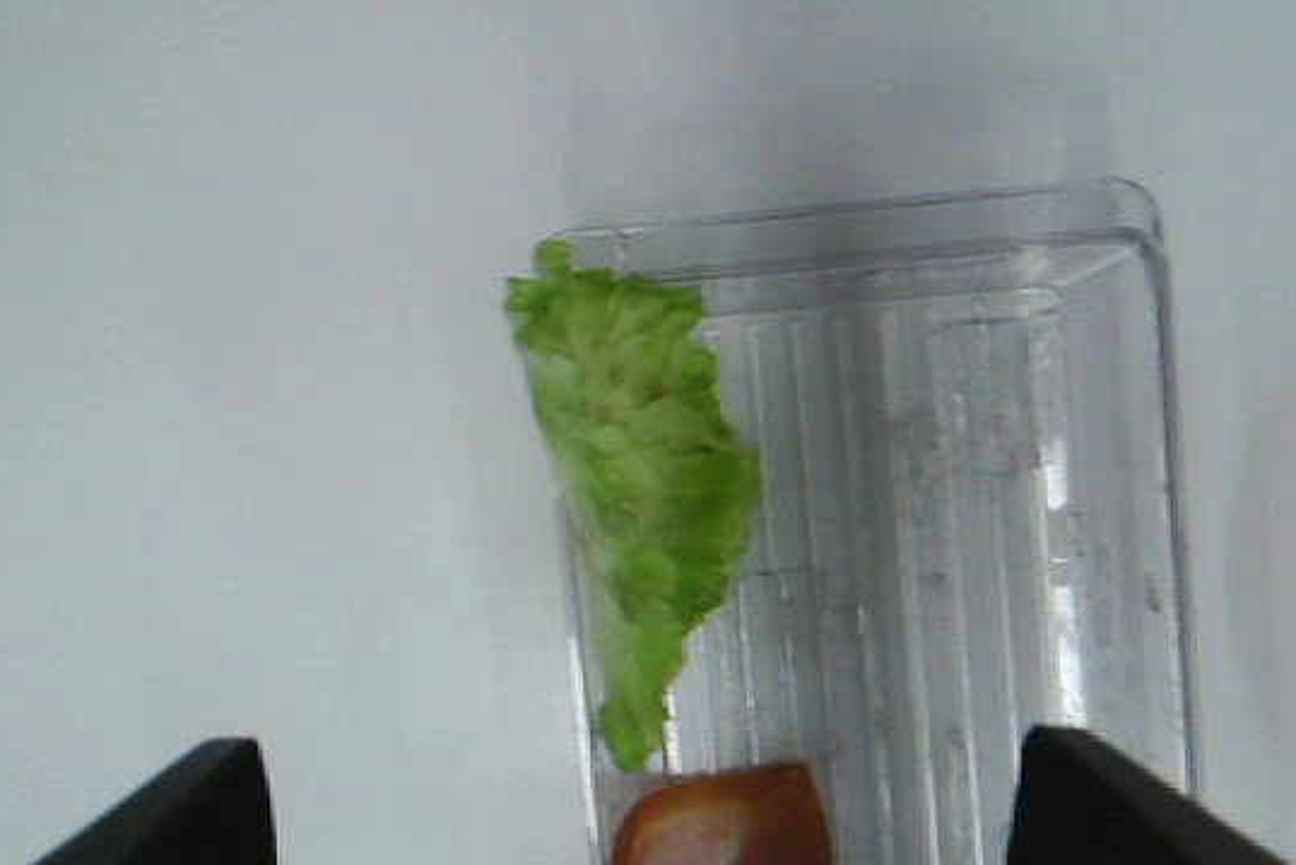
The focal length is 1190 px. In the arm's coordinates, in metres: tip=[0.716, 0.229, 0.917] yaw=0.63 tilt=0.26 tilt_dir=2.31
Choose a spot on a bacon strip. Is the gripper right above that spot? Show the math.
Bacon strip: at (721, 858)
Where the gripper would land: (645, 619)
Gap right in the image ≈ 0.020 m
Gap up in the image ≈ -0.078 m
Image right, in the arm's axes = (cos(yaw), sin(yaw)) = (cos(0.63), sin(0.63)) = (0.808, 0.589)
Image up, in the arm's axes = (-sin(yaw), cos(yaw)) = (-0.589, 0.808)
Move = gap right × image right + gap up × image up = 0.020 × (0.808, 0.589) + (-0.078) × (-0.589, 0.808) = (0.062, -0.051) m
Target = tip + move = (0.716, 0.229) + (0.062, -0.051) = (0.778, 0.178) m
Distance to move = √(0.062² + (-0.051)²) = 0.080 m
Lined up (within 0.02 m)? 0.080 ≥ 0.02, so no
